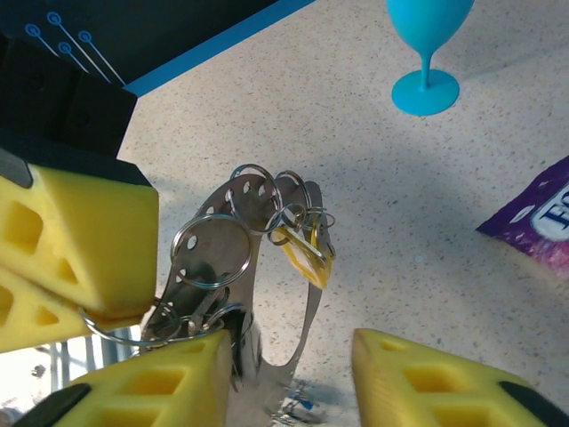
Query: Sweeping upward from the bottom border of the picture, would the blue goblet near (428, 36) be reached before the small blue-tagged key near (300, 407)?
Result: No
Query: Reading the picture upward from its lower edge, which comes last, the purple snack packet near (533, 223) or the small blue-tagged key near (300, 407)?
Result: The purple snack packet
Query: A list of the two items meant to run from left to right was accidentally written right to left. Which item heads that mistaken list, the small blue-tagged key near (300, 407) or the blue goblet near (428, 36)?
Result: The blue goblet
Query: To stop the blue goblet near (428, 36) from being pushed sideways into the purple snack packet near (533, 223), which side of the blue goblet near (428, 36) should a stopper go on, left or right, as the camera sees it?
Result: Right
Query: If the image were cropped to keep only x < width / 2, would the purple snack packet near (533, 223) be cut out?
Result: Yes
